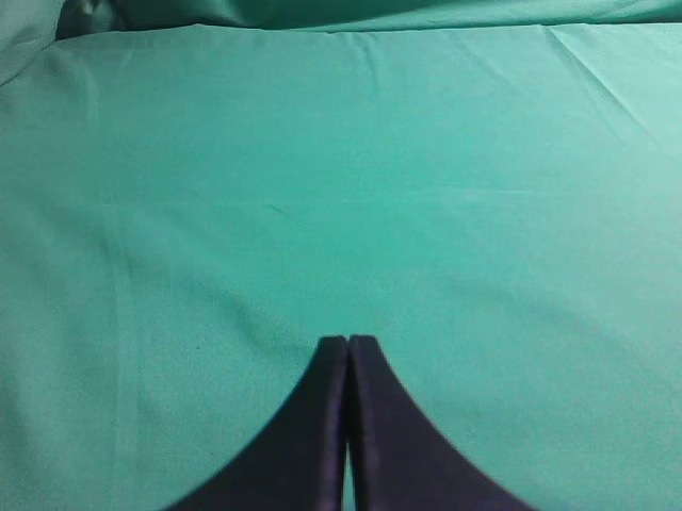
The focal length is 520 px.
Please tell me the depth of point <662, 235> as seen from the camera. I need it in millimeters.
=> 344 mm
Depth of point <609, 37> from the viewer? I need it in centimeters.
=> 56.5 cm
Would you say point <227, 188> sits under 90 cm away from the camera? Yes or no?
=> yes
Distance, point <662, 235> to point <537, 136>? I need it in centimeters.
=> 12.7 cm
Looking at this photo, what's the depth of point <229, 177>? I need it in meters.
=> 0.393 m
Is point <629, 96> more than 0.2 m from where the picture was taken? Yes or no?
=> yes
